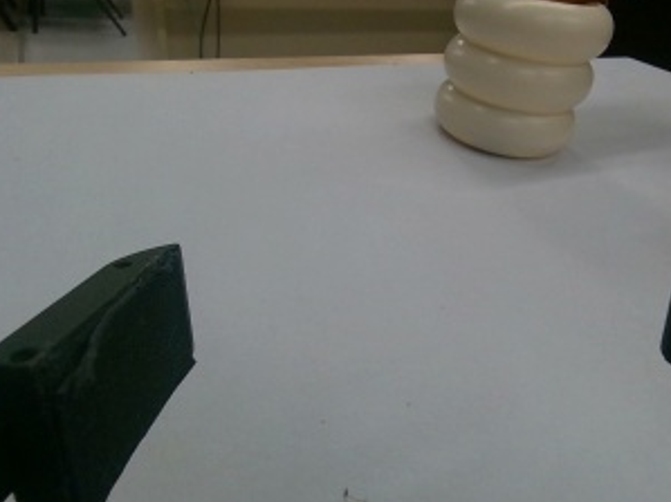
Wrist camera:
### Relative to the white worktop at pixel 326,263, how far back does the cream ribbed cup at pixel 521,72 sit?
About 7.3cm.

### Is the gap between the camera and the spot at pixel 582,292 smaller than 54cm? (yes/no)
Yes.

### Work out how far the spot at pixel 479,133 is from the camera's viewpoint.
About 32.5cm.

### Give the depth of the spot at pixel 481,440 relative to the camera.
About 15.6cm.

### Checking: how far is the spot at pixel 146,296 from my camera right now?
About 8.1cm.

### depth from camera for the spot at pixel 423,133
About 35.5cm.

